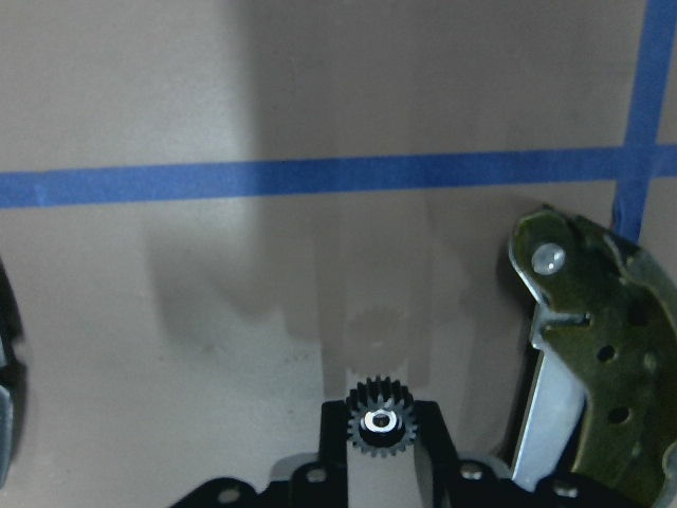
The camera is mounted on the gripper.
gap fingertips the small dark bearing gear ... 0.7 inches
